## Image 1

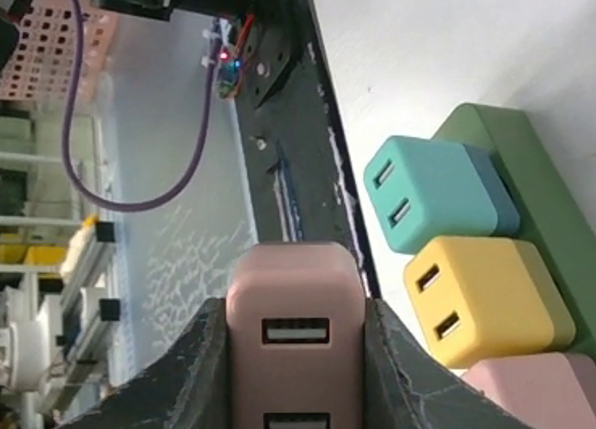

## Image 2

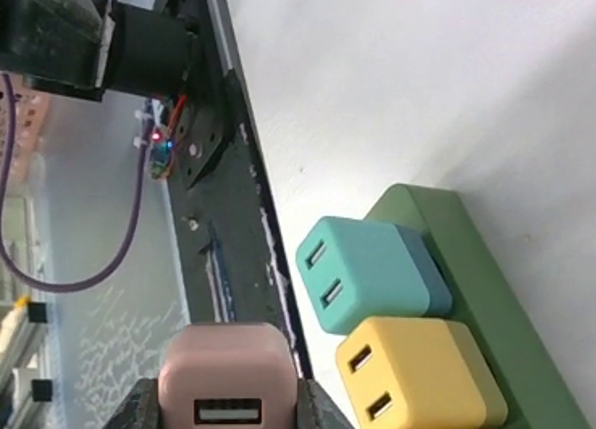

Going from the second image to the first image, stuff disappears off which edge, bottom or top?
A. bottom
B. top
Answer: B.
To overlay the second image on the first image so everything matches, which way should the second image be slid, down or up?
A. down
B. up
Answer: B.
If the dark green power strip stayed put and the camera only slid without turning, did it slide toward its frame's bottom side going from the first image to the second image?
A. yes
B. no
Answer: B.
